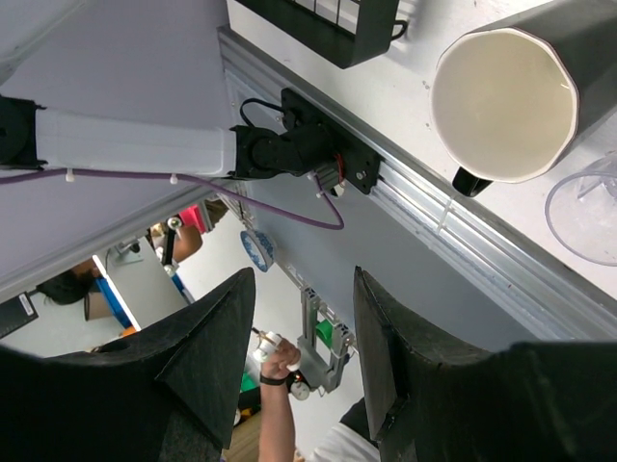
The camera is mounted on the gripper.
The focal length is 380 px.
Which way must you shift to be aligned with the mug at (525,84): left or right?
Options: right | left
right
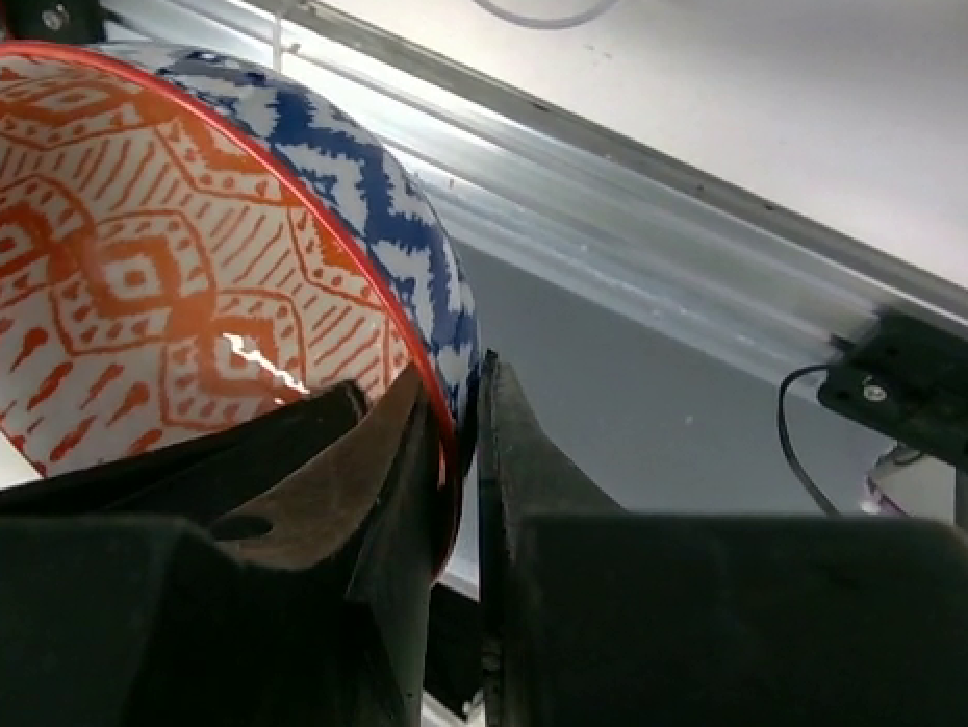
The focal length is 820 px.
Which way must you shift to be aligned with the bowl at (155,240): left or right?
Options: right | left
left
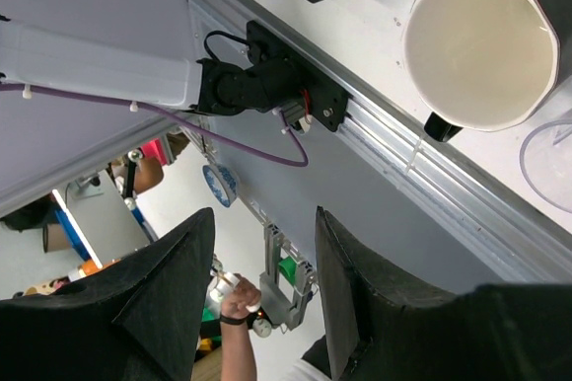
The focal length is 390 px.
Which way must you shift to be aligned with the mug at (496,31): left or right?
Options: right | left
right
